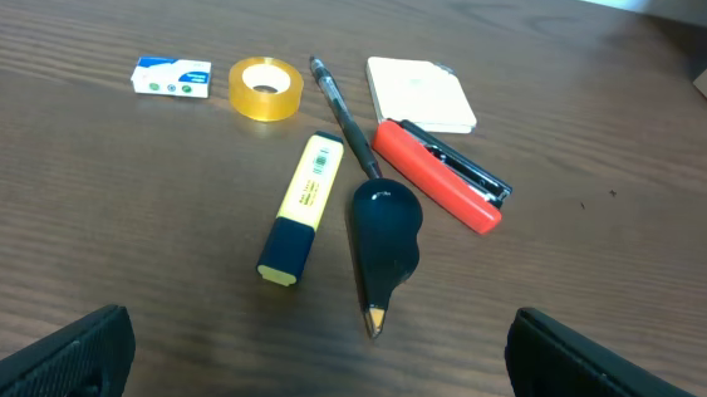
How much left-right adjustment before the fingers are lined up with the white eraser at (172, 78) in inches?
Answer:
Left: 4.1in.
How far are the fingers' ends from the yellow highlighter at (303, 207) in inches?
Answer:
Around 5.8in.
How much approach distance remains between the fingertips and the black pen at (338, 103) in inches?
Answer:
Around 9.5in.
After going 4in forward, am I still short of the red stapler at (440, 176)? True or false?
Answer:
True.
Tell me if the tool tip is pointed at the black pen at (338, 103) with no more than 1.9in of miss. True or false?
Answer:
True.
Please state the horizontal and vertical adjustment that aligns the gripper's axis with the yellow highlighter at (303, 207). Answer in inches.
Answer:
Left: 0.3in, down: 1.8in.
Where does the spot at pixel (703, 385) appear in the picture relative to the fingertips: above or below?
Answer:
Below.
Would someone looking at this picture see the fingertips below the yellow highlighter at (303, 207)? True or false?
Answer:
True.
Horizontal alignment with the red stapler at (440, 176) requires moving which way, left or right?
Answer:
Right.
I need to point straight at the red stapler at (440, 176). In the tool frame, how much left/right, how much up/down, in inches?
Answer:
Right: 3.2in, down: 1.7in.
